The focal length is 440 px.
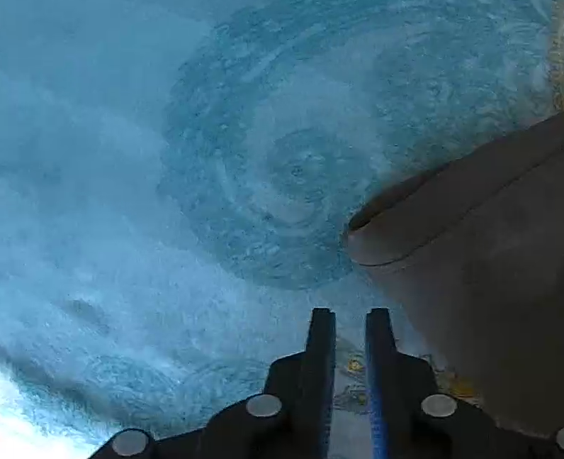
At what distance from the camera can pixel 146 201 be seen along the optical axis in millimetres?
143

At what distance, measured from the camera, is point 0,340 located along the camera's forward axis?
0.152 metres

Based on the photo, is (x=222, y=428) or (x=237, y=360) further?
(x=237, y=360)

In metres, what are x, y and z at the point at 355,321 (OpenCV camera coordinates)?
(0.027, 0.035, 0.159)

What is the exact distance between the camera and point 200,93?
13.9cm

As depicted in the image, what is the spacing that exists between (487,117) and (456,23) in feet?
0.130

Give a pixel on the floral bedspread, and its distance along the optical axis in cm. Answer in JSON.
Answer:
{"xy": [139, 103], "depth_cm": 13.7}

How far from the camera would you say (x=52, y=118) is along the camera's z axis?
13.4cm

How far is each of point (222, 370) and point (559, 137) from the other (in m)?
0.166

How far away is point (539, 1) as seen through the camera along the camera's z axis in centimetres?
14.7

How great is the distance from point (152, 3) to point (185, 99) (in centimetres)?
3.6

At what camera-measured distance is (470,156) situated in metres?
0.155

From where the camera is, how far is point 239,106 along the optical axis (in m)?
0.141

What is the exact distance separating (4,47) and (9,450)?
182 mm

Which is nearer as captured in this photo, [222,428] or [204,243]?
[222,428]

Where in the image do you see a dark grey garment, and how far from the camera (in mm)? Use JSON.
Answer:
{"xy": [562, 245], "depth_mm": 162}

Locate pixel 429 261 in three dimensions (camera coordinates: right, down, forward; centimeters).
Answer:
(5.4, 1.2, 15.5)

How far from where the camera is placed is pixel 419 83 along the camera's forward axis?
5.86 inches
